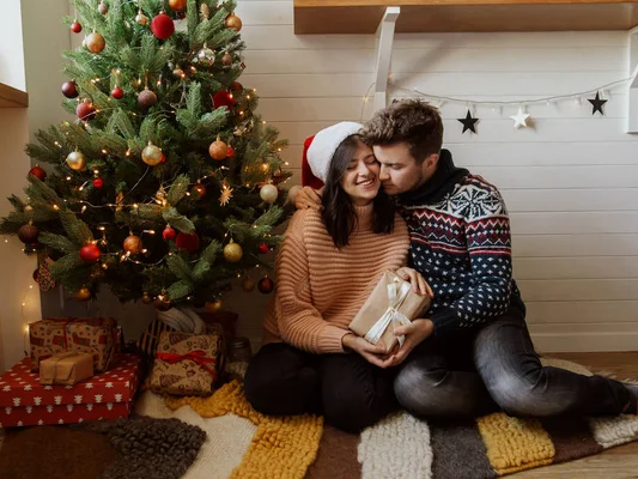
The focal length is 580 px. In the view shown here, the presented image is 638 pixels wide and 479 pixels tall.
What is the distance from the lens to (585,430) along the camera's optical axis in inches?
55.9

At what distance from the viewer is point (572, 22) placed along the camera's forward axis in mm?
1941

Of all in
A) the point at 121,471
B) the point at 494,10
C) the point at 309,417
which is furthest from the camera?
the point at 494,10

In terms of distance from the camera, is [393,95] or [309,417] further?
[393,95]

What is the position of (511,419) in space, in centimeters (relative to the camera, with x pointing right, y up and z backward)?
(48, -45, -146)

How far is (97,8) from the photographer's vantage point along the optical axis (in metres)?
1.55

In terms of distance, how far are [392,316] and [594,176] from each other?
109 cm

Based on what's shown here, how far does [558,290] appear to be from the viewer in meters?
2.15

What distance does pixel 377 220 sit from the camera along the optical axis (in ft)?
5.36

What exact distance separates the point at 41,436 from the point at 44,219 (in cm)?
55

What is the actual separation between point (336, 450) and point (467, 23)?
55.2 inches

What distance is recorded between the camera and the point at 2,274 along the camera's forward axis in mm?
1713

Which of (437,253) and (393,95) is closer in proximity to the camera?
(437,253)

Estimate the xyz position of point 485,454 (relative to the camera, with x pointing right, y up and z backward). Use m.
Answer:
(0.38, -0.49, -1.34)

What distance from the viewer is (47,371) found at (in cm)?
145

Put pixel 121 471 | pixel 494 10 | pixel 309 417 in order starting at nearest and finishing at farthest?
pixel 121 471 → pixel 309 417 → pixel 494 10

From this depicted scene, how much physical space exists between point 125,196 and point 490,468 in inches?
44.2

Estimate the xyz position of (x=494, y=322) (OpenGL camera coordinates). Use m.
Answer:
(0.46, -0.22, -1.53)

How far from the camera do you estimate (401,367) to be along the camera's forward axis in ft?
4.98

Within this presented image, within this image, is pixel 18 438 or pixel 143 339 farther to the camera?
pixel 143 339

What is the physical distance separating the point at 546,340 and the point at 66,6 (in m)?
2.06

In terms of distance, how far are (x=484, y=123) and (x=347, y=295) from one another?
2.78 ft

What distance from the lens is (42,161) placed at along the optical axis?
1616mm
